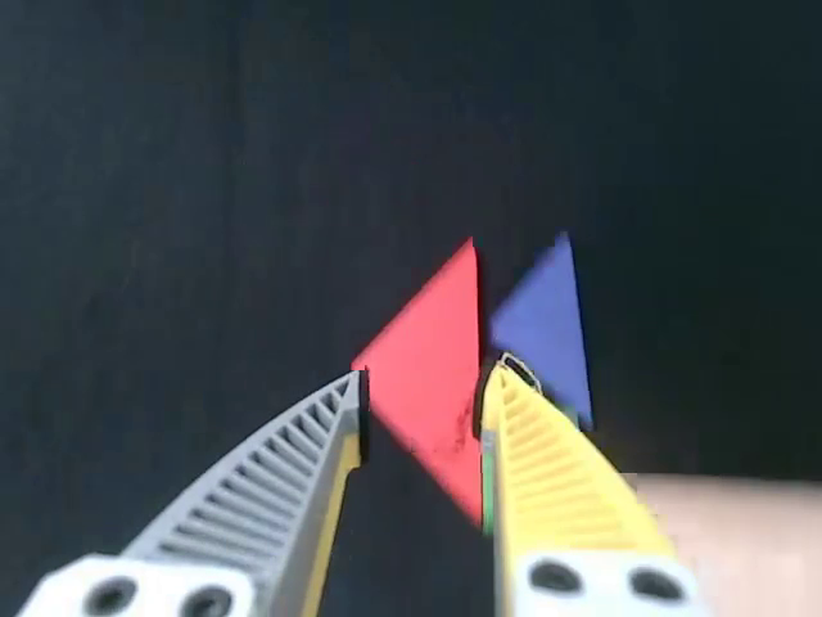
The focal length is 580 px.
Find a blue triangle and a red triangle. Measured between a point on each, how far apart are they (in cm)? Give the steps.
Blue triangle: pixel (546, 323), depth ≈ 21.6 cm
Red triangle: pixel (430, 359), depth ≈ 21.7 cm
Gap across the image ≈ 4.5 cm
Depth gap = 21.7 - 21.6 = 0.1 cm
Distance = sqrt(gap across the image^2 + depth gap^2) = sqrt(4.5^2 + 0.1^2) = 4.5 cm
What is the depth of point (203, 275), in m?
0.229
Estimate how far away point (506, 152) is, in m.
0.231
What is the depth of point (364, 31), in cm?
24.5
